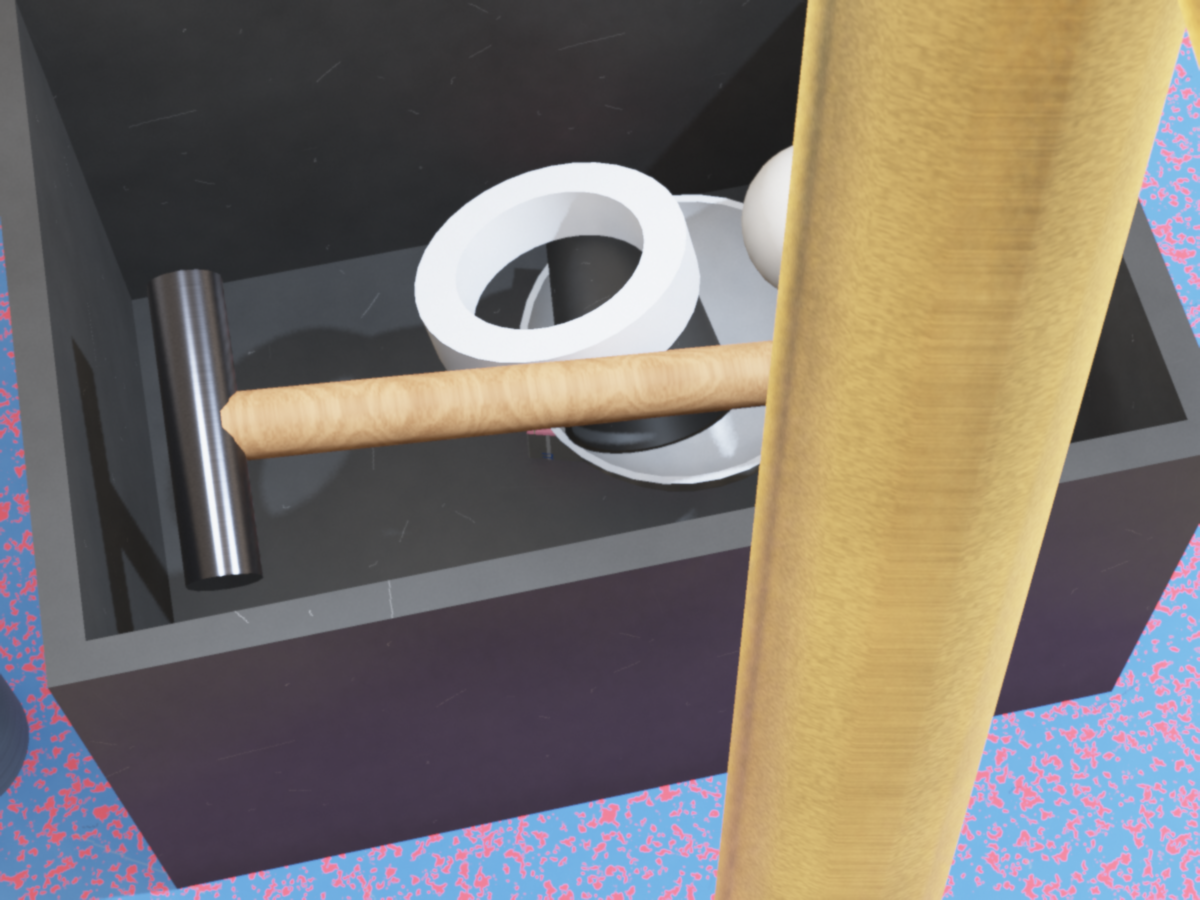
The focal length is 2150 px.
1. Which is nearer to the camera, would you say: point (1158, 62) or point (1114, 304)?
point (1158, 62)
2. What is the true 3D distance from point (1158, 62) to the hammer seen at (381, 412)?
approx. 45.7 centimeters
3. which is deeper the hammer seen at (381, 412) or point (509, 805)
point (509, 805)
